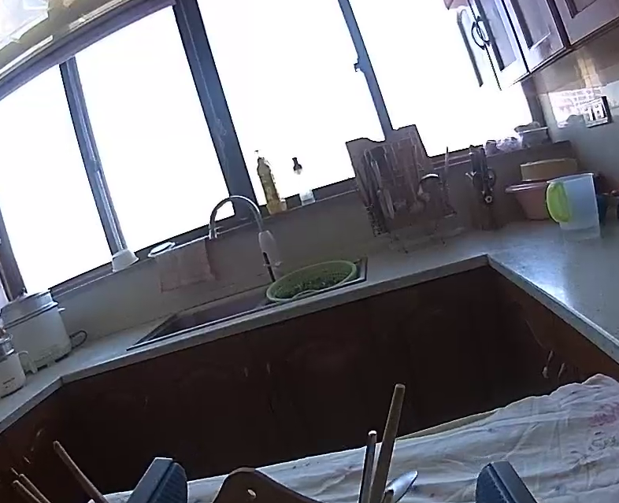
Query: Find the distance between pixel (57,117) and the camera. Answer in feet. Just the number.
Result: 7.0
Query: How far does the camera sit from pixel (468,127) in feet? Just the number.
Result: 6.2
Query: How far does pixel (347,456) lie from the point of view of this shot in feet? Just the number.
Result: 1.8
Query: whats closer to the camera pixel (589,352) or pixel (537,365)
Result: pixel (589,352)
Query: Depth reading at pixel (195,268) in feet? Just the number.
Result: 6.3
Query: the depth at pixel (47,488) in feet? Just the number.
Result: 3.9
